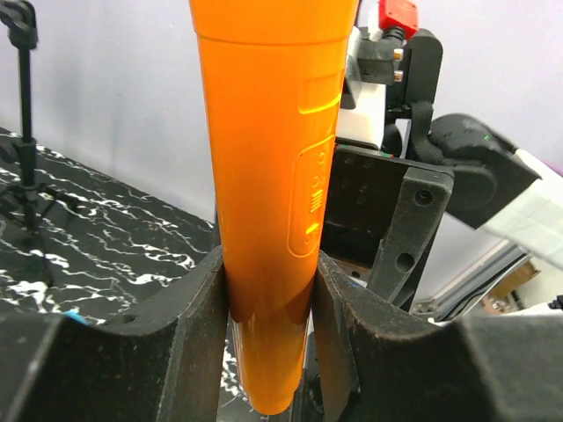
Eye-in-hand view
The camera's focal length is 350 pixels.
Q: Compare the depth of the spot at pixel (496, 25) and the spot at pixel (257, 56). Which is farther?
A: the spot at pixel (496, 25)
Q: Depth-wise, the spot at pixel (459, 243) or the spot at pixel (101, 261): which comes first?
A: the spot at pixel (101, 261)
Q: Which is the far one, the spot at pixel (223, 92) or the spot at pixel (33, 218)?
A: the spot at pixel (33, 218)
